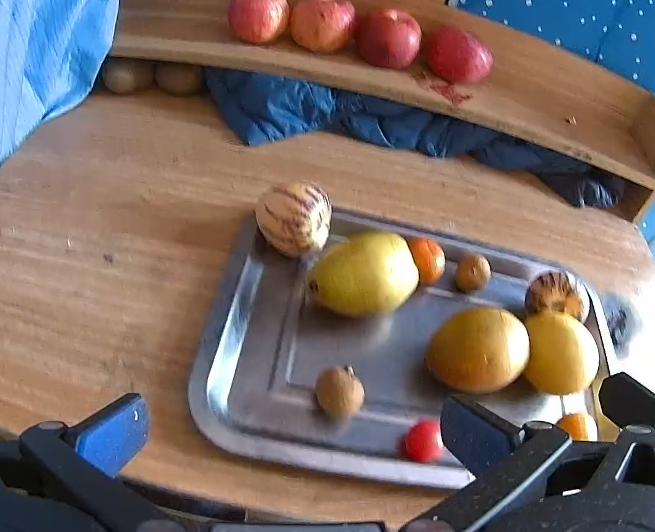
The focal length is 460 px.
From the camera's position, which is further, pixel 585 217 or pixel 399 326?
pixel 585 217

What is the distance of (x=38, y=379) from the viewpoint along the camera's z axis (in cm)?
23.0

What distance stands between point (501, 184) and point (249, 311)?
12.18 inches

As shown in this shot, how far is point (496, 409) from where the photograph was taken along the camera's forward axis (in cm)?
27.8

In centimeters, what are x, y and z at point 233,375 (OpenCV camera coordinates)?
(-5.6, 6.5, 26.2)

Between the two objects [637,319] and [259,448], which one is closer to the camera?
[259,448]

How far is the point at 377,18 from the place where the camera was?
403mm

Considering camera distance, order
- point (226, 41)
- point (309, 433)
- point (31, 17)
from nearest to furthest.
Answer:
point (309, 433), point (31, 17), point (226, 41)

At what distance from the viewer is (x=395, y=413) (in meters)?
0.266

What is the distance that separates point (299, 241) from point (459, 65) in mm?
265

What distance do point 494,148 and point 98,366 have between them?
425mm

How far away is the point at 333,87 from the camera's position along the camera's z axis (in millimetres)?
424

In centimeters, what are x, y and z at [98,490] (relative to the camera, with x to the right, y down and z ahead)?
(-3.9, 3.9, 6.5)

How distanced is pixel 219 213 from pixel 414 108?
0.746 ft

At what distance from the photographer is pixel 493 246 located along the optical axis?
0.364 m

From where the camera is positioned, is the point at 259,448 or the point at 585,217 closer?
the point at 259,448

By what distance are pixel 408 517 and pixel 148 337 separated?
0.618 feet

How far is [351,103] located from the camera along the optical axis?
1.409 ft

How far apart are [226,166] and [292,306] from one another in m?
0.157

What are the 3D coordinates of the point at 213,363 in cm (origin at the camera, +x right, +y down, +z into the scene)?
(-6.5, 5.5, 25.0)

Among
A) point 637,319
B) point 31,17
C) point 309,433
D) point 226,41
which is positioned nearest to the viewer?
point 309,433

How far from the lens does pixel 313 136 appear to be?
1.461 ft

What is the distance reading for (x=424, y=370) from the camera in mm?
290
